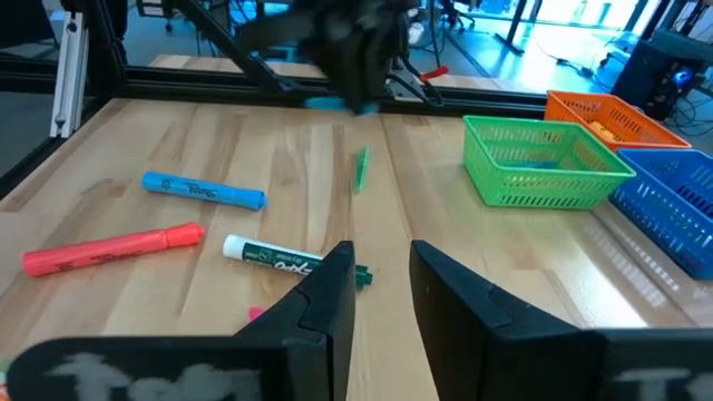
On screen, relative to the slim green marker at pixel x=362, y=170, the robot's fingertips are lower.
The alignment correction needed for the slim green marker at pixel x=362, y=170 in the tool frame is 0.1 inches to the left and 2.4 inches down.
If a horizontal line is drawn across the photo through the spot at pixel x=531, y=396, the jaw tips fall above it.
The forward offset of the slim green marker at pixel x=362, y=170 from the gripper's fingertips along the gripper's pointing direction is 11.6 inches.
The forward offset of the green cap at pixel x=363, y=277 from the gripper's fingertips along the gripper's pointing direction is 5.6 inches.
